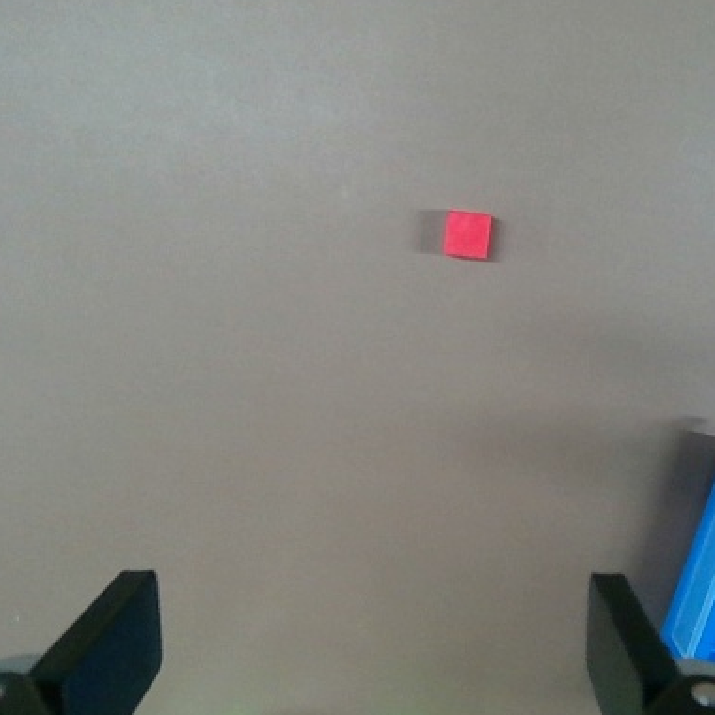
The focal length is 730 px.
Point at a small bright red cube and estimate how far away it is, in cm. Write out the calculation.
Pixel: (467, 228)
Opposite edges: (466, 256), (470, 211)
Span in pixels = sqrt((470 - 466)^2 + (256 - 211)^2) = 45 px
Actual span: about 3.6 cm
Distance from the camera = focal length * actual span / span in pixels = 730 * 3.6 / 45 = 58.4 cm
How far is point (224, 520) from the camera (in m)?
0.661
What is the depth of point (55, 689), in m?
0.113
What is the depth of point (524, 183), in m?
0.601
